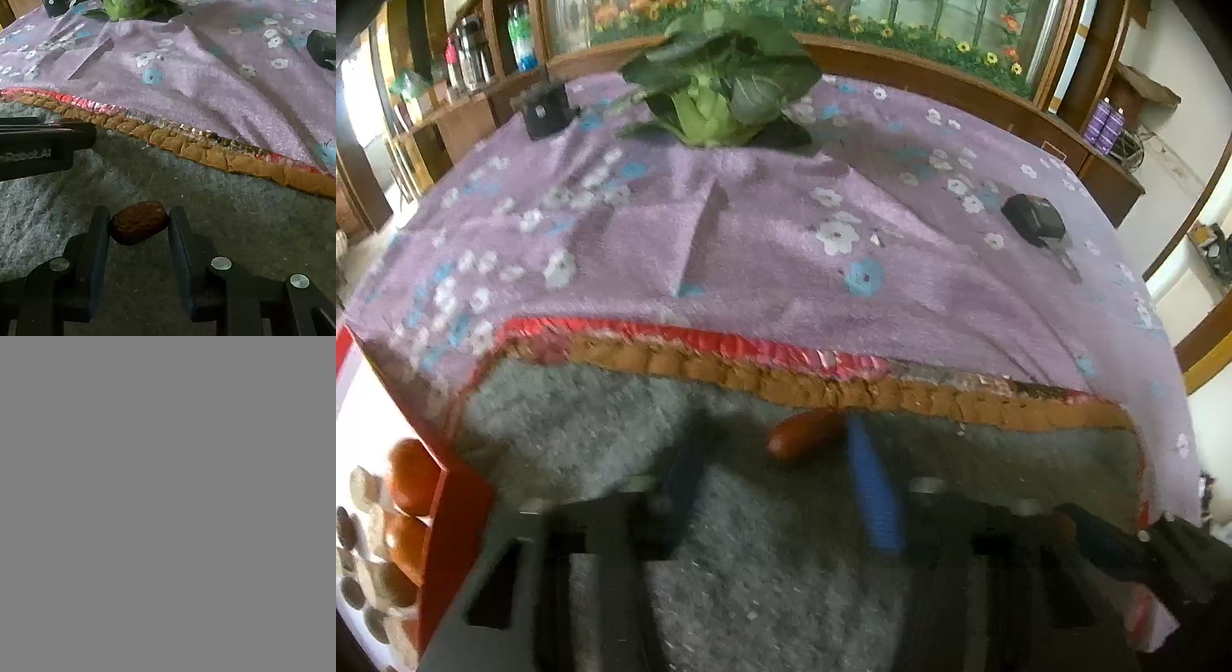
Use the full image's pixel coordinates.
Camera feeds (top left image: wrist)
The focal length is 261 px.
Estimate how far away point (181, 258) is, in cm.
8.3
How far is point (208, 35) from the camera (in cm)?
27.7
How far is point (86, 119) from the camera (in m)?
0.207
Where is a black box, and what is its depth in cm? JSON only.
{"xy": [333, 49], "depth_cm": 18.6}
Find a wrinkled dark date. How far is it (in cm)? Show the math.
Pixel: (138, 223)
Opposite edges: (129, 205), (146, 239)
Span in pixels = √((146 - 129)² + (239 - 205)²) = 38 px
True span ≈ 1.7 cm
Depth = focal length × true span / span in pixels = 261 × 1.7 / 38 = 11.7 cm
